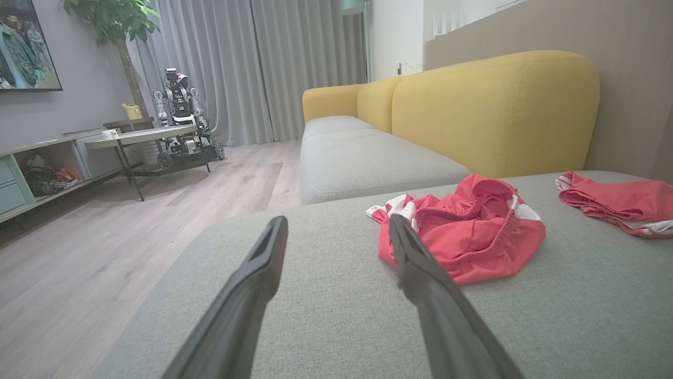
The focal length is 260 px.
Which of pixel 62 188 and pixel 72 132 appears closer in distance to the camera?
pixel 62 188

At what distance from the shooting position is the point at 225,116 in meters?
3.87

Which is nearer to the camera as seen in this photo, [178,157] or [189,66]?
[178,157]

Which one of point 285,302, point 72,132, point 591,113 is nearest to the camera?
point 285,302

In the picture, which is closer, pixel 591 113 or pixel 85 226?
pixel 591 113

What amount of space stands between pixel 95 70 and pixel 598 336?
12.539 feet

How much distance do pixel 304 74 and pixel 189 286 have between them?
3.81 meters

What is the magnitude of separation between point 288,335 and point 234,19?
4214 millimetres

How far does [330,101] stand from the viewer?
292.3cm

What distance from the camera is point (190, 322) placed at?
0.30m

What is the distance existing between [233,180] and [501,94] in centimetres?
194.9

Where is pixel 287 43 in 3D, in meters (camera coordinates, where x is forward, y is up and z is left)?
(3.625, 1.969, 0.661)

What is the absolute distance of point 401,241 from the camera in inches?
3.50

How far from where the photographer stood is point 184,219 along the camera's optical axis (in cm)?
150.2

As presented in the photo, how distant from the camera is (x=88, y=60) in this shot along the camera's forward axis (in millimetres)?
2471

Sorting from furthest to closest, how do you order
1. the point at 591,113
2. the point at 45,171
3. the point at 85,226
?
the point at 45,171 → the point at 85,226 → the point at 591,113

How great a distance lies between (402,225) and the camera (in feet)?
0.32

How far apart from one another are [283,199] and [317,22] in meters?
3.04

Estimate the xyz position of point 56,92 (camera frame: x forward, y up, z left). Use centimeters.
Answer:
(208.8, 77.3, 238.5)

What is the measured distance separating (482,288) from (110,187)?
3.07m

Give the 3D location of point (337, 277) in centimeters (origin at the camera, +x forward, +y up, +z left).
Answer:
(34.0, -12.5, -0.5)

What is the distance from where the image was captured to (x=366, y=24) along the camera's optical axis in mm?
3431

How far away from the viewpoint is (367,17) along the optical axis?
333.7 cm
